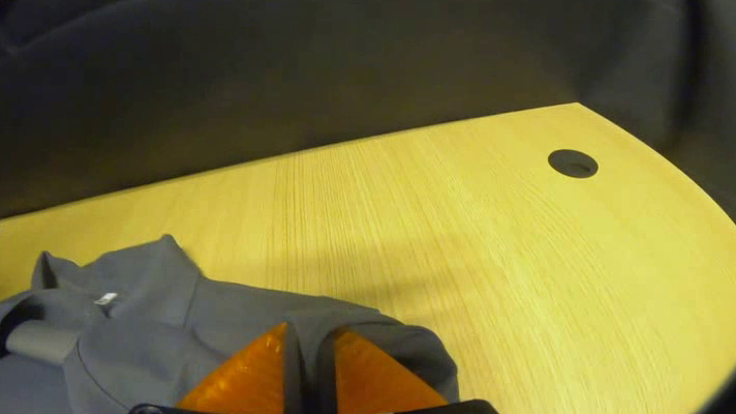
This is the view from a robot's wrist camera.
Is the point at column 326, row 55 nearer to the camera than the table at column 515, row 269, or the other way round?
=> the table at column 515, row 269
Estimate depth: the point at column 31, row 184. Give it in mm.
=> 276 millimetres
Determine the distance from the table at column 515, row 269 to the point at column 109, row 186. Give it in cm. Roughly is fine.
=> 45 centimetres
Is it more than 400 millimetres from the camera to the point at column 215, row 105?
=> no
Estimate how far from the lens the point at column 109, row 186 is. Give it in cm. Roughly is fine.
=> 32 centimetres
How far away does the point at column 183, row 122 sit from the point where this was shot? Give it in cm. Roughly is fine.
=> 28 centimetres
